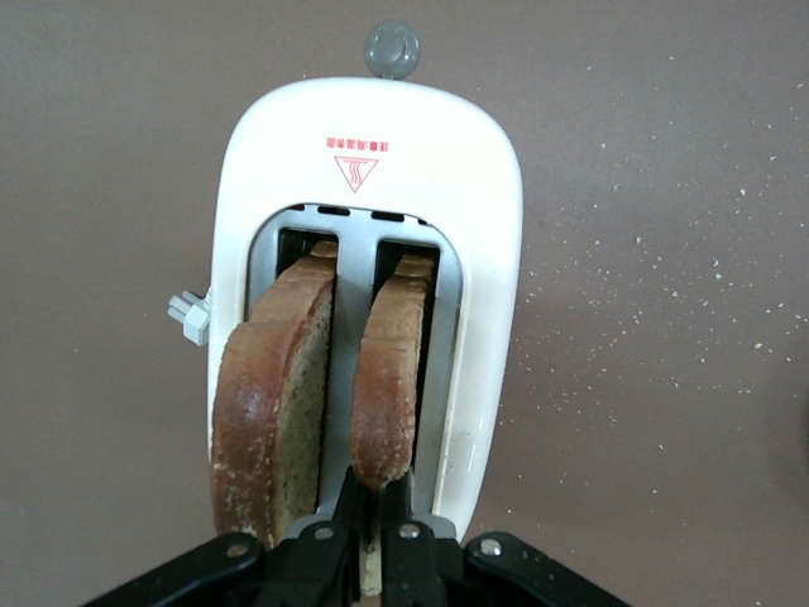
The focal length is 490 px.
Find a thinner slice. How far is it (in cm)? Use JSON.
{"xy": [389, 367], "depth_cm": 13.7}
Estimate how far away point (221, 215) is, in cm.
19.7
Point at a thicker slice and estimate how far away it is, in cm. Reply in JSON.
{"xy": [272, 393], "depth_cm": 13.3}
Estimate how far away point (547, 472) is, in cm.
37.0
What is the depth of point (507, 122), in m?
0.33
